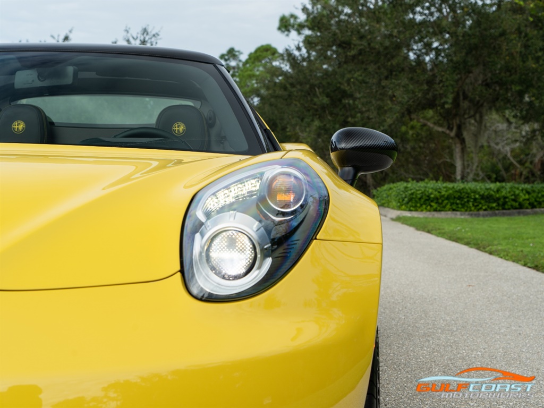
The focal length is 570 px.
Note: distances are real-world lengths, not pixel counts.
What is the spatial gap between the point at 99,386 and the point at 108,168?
0.65 m

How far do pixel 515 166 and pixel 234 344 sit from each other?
25714 mm

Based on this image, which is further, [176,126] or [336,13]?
[336,13]

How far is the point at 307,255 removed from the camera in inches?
46.4

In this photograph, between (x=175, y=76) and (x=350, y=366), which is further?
(x=175, y=76)

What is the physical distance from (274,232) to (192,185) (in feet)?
0.79

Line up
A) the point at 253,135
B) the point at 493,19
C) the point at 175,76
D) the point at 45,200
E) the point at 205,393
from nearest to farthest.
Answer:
1. the point at 205,393
2. the point at 45,200
3. the point at 253,135
4. the point at 175,76
5. the point at 493,19

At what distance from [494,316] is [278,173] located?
329 centimetres

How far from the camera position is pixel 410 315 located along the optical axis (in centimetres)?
408

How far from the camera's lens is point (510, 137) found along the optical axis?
77.6 feet

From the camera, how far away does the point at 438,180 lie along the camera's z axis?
2841 cm

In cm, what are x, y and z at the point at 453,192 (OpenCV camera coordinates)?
(499, -33, 1567)

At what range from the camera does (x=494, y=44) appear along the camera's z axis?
18328 millimetres

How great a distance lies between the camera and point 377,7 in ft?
67.4

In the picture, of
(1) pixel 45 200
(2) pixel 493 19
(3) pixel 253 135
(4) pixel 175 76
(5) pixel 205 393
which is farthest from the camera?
(2) pixel 493 19

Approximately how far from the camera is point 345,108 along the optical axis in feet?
88.5

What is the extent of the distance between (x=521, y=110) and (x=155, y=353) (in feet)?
68.0

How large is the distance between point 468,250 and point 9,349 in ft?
25.5

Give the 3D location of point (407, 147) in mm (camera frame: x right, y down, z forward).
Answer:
(6891, -2873, 28922)

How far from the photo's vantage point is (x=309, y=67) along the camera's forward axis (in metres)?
26.4

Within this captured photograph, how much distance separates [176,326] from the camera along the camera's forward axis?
3.42 feet

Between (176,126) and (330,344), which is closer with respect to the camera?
(330,344)

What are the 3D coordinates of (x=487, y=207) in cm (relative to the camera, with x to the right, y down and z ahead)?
(600, 10, 1582)
